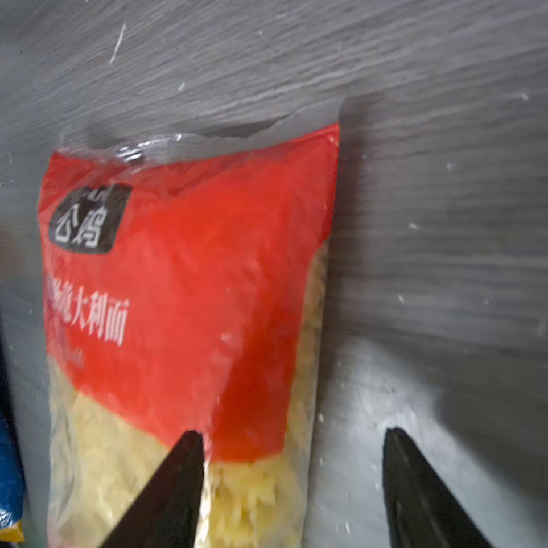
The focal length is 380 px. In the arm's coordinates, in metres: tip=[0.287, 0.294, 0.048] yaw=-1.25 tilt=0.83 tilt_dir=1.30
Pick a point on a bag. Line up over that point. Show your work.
Bag: at (182, 239)
Spot straight below the gripper: (359, 397)
Offset right in the picture ≈ -0.035 m
Offset up in the picture ≈ 0.046 m
Picture right, in the arm's axes = (cos(yaw), sin(yaw)) = (cos(-1.25), sin(-1.25)) = (0.315, -0.949)
Picture up, in the arm's axes = (-sin(yaw), cos(yaw)) = (0.949, 0.315)
Move = offset right · picture right + offset up · picture up = -0.035 · (0.315, -0.949) + 0.046 · (0.949, 0.315) = (0.033, 0.048) m
Target = tip + move = (0.287, 0.294) + (0.033, 0.048) = (0.320, 0.342) m
Distance to move = √(0.033² + 0.048²) = 0.058 m
Lined up before the move (within 0.02 m)? 0.058 ≥ 0.02, so no
